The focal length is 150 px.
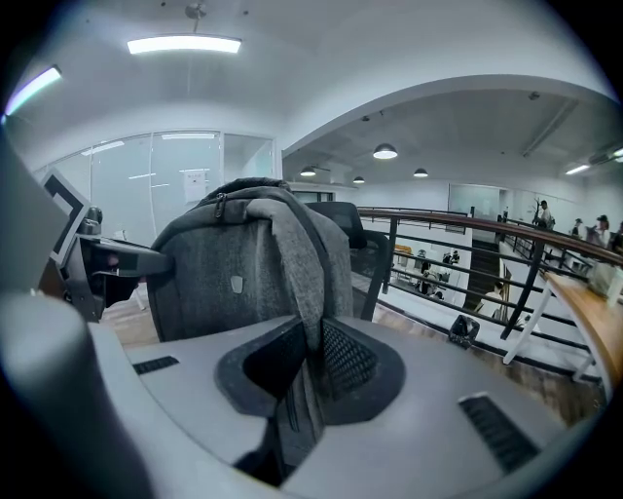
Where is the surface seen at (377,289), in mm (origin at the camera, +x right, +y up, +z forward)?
(230, -163, 502)

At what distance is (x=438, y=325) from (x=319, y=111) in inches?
116.06

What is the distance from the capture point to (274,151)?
2.51 meters

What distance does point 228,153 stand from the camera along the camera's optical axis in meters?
2.09

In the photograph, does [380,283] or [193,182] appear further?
[193,182]

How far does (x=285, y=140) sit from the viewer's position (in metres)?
2.50

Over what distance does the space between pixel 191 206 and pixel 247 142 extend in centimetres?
148.9

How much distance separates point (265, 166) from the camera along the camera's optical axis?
8.506 ft

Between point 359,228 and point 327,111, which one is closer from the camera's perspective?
point 359,228

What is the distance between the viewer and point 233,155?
2.16m

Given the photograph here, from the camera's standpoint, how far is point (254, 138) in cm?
226.8

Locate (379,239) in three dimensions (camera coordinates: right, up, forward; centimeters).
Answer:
(24.8, 2.3, 53.5)

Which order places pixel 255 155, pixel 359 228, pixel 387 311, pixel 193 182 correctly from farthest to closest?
pixel 255 155, pixel 193 182, pixel 387 311, pixel 359 228

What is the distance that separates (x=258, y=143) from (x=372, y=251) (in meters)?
2.94

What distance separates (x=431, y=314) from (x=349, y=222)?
1.44 m

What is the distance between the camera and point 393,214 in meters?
1.30

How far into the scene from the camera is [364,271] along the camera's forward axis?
54.8 cm

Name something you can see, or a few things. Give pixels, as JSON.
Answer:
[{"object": "dark railing", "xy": [467, 235]}]
